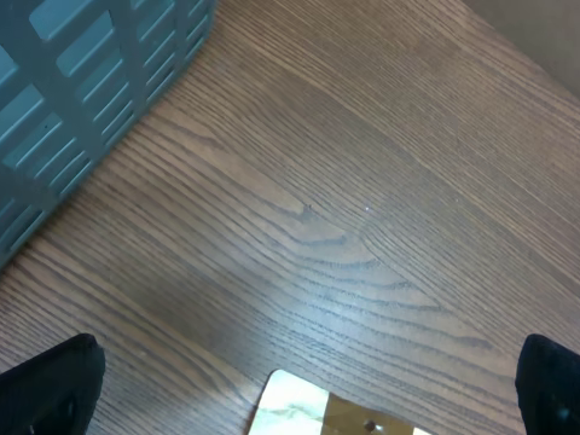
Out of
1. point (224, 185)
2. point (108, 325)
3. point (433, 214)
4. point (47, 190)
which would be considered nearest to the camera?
point (47, 190)

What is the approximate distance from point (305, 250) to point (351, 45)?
18.0cm

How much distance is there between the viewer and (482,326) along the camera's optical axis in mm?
309

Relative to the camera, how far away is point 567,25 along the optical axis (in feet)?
1.095

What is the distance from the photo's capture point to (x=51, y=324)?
0.249 m

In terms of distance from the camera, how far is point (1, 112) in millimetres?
126

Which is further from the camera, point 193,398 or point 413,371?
point 413,371

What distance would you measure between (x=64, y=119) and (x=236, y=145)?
5.61 inches

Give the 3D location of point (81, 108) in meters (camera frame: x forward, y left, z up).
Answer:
(0.168, 0.088, 0.046)

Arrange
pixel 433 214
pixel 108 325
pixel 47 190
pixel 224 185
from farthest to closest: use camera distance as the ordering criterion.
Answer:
pixel 433 214, pixel 224 185, pixel 108 325, pixel 47 190

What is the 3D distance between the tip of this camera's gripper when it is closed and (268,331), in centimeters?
18.6

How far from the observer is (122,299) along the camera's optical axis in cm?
26.0

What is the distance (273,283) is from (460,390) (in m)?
0.168

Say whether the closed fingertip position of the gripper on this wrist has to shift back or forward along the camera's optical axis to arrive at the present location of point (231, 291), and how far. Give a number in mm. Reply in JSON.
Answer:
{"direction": "forward", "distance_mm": 180}

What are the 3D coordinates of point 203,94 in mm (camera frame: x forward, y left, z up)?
(296, 64, 92)

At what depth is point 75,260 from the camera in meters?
0.258

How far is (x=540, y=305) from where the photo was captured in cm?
32.3

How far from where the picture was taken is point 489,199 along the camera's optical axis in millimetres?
332

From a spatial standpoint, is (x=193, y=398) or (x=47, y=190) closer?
(x=47, y=190)

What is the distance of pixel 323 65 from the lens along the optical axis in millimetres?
322

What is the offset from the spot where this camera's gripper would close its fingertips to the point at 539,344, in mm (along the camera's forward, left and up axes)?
(-13, -51, 6)

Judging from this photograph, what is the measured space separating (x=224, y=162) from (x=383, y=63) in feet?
0.538

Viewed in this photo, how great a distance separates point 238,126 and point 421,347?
0.714 feet

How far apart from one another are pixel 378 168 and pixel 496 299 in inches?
5.71

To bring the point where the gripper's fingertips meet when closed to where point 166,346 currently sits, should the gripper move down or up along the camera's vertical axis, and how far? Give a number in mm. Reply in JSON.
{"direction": "down", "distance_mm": 51}

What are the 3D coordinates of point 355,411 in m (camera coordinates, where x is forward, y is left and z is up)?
(0.277, -0.047, -0.138)

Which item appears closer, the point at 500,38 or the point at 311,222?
the point at 311,222
